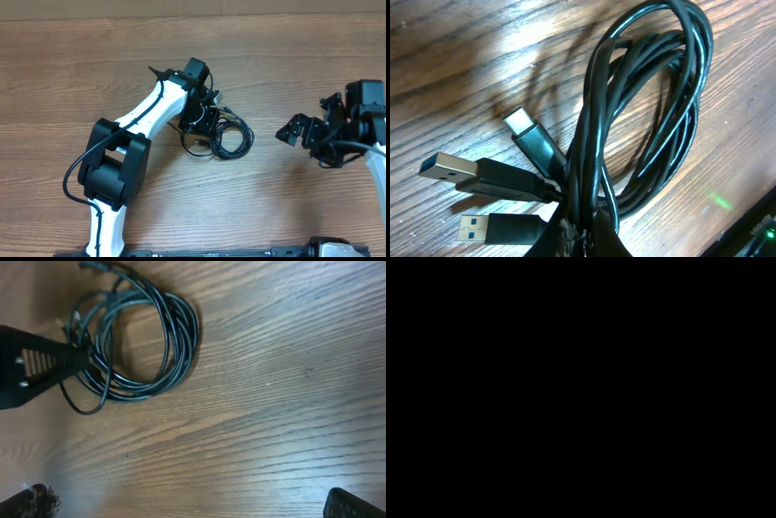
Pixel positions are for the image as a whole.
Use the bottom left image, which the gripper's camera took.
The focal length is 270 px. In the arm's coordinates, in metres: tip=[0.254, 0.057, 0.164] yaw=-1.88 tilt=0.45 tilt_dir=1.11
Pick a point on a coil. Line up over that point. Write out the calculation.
Coil: pixel (147, 338)
Going straight down, the gripper lands at: (279, 376)
Gap right in the picture ≈ -0.143 m
Gap up in the picture ≈ 0.025 m
Picture right, in the arm's axes = (cos(yaw), sin(yaw)) = (cos(-1.88), sin(-1.88)) = (-0.304, -0.953)
Picture up, in the arm's axes = (-sin(yaw), cos(yaw)) = (0.953, -0.304)
Move = gap right × picture right + gap up × picture up = -0.143 × (-0.304, -0.953) + 0.025 × (0.953, -0.304) = (0.067, 0.129) m
Target = tip + move = (0.254, 0.057) + (0.067, 0.129) = (0.321, 0.186) m
Length of the move = √(0.067² + 0.129²) = 0.145 m
Lined up before moving (within 0.02 m)? 0.145 ≥ 0.02, so no
